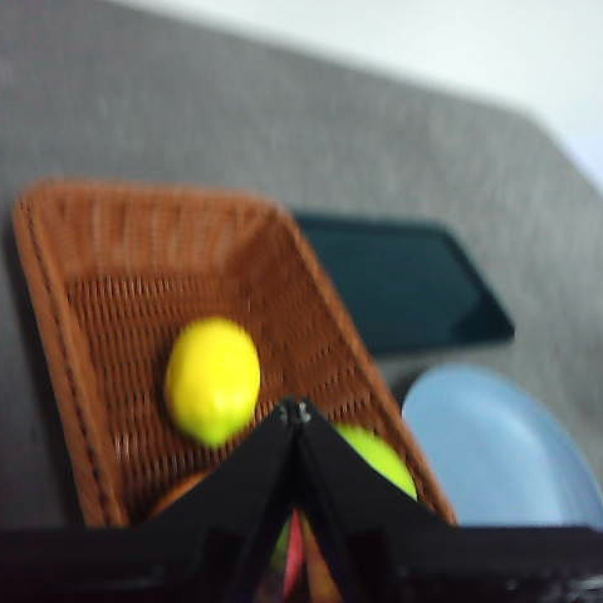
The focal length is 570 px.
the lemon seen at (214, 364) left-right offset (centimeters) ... left by 5
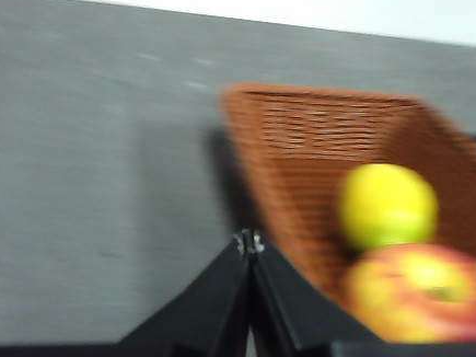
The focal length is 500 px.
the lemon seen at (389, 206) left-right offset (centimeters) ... right by 8
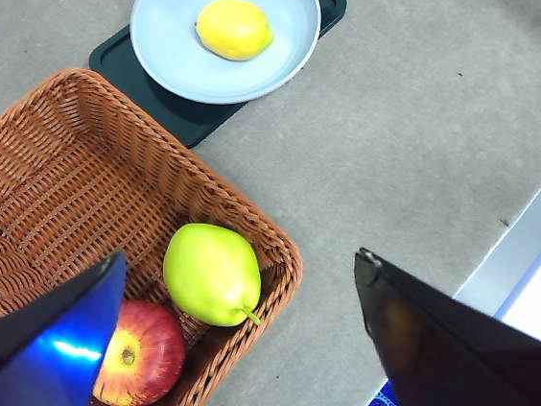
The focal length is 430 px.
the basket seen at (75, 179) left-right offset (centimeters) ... left by 16
